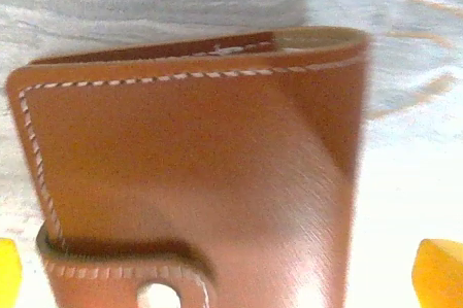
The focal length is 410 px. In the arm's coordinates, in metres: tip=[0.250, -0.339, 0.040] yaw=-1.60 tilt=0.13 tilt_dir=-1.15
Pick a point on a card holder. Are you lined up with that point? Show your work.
Card holder: pixel (192, 163)
Where the gripper would land: (215, 261)
Gap right in the picture ~ -0.005 m
Gap up in the picture ~ 0.026 m
Picture right, in the arm's axes = (cos(yaw), sin(yaw)) = (cos(-1.60), sin(-1.60)) = (-0.029, -1.000)
Picture up, in the arm's axes = (-sin(yaw), cos(yaw)) = (1.000, -0.029)
Move = gap right * picture right + gap up * picture up = -0.005 * (-0.029, -1.000) + 0.026 * (1.000, -0.029) = (0.026, 0.004) m
Goal = tip + move = (0.250, -0.339) + (0.026, 0.004) = (0.276, -0.335) m
Length of the move = sqrt(0.026**2 + 0.004**2) = 0.026 m
Lined up (within 0.02 m)? 0.026 >= 0.02, so no
